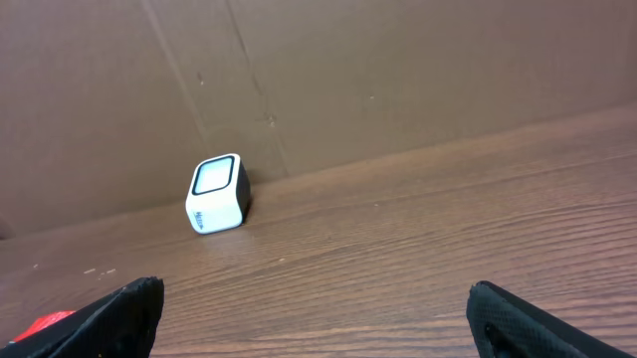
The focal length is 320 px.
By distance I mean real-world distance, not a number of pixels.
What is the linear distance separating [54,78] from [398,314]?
2.475 ft

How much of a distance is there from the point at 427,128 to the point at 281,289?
0.399 meters

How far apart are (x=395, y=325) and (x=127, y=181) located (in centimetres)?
66.7

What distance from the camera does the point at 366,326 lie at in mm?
302

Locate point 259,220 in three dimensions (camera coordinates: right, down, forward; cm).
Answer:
(-9.4, 7.2, 54.3)

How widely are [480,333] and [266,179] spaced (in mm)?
613

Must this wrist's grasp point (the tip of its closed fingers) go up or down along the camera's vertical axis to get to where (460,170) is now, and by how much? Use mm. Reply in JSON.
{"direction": "up", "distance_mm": 46}

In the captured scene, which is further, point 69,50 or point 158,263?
point 69,50

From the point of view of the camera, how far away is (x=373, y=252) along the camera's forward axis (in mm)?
392

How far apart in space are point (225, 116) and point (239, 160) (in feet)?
0.360

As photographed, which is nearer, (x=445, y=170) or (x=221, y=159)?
(x=445, y=170)

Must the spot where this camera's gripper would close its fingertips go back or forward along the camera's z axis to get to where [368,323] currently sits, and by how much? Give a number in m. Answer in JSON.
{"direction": "forward", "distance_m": 0.210}

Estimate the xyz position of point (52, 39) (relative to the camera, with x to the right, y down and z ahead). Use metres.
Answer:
(-0.493, -0.259, 0.598)

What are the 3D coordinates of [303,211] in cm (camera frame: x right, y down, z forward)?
(-2.0, 5.5, 52.6)

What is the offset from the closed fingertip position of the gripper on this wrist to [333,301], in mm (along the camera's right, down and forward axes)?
(20, 96, 246)

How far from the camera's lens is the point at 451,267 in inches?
13.29

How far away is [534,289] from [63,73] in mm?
828

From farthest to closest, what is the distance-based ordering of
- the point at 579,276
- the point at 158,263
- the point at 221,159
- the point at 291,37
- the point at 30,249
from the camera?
1. the point at 30,249
2. the point at 221,159
3. the point at 291,37
4. the point at 158,263
5. the point at 579,276

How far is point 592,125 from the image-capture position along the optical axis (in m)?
0.513

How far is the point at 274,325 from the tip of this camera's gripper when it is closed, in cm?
27.0

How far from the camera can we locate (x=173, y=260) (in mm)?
505

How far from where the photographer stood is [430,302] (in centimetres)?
30.6

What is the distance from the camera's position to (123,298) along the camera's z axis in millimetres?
78

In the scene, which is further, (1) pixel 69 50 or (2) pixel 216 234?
(1) pixel 69 50

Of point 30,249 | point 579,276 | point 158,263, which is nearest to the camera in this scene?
point 579,276

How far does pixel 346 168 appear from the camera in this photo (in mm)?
626

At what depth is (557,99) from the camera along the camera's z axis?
553mm
